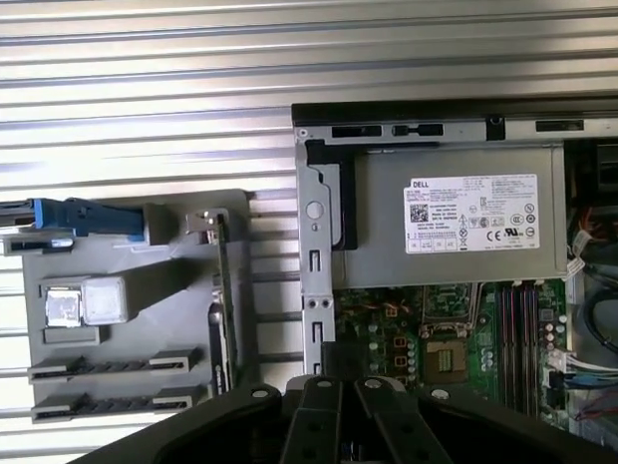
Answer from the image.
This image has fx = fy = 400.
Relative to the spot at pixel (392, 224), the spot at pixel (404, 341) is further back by 13.9 centimeters.
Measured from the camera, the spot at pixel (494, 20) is 37.1 centimeters away.
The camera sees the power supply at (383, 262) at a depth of 22.3 centimeters.
